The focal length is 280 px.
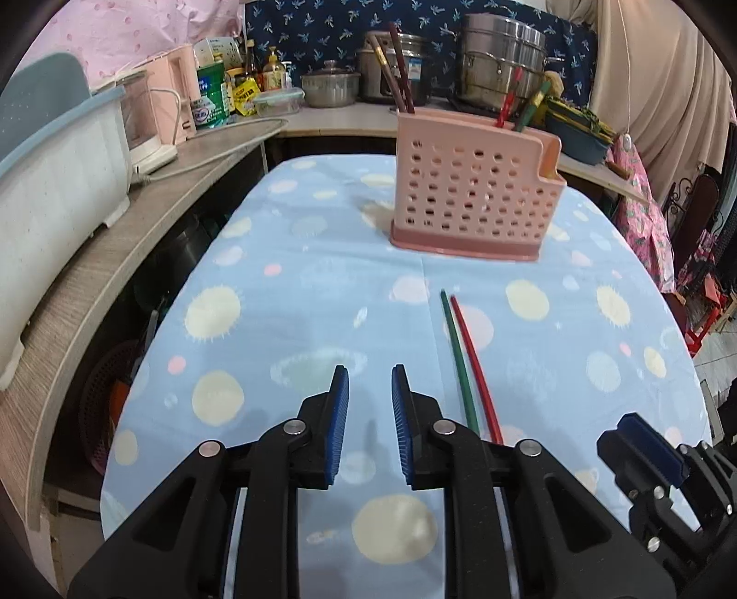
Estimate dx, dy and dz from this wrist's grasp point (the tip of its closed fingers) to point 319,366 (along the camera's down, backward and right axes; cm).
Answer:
(1.8, -8.3, -3.9)

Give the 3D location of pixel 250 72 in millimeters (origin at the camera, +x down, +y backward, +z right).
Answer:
(-764, -661, -402)

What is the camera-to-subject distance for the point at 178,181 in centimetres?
31.9

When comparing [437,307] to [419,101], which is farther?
[419,101]

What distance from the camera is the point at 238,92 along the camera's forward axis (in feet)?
2.23

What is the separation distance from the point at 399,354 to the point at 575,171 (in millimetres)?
687

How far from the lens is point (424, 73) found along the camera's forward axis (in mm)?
670

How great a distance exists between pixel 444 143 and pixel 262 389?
0.834 ft

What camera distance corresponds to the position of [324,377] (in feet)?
0.68

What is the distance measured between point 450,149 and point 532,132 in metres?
0.12

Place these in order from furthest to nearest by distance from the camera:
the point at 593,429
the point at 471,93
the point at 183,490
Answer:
the point at 471,93 > the point at 593,429 > the point at 183,490

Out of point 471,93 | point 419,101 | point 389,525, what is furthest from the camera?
point 419,101

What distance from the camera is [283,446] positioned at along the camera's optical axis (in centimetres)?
6.7

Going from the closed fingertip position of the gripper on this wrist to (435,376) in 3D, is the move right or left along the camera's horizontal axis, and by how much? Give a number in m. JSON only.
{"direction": "right", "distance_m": 0.051}

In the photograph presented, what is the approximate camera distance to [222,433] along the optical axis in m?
0.17

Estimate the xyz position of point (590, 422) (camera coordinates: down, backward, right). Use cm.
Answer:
(10.6, -17.0, 19.0)

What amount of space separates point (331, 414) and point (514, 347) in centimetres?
19.6

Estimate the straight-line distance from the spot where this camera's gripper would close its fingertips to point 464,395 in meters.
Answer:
0.10

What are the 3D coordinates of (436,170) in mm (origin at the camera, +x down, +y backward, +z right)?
(-119, -239, 62)

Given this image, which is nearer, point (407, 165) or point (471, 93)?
point (407, 165)

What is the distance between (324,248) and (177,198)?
20.9cm

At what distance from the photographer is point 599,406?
179 mm

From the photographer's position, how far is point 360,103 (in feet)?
2.47

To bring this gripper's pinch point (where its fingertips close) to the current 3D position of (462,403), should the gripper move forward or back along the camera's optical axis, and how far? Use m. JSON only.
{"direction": "forward", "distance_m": 0.062}

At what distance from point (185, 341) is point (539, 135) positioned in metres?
0.43

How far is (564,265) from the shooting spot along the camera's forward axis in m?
0.30
